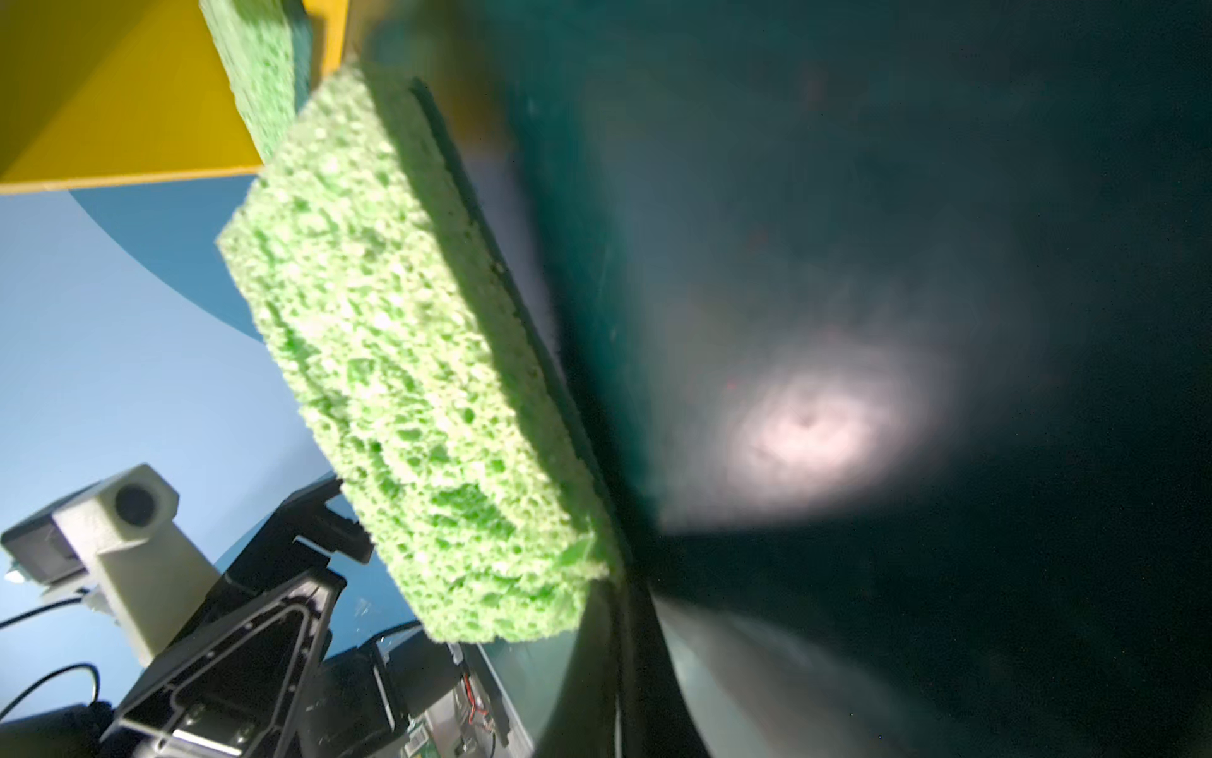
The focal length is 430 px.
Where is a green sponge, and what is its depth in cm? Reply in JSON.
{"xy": [368, 272], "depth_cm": 8.4}
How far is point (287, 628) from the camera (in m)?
0.191
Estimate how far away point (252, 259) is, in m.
0.095
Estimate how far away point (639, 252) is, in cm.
6.8
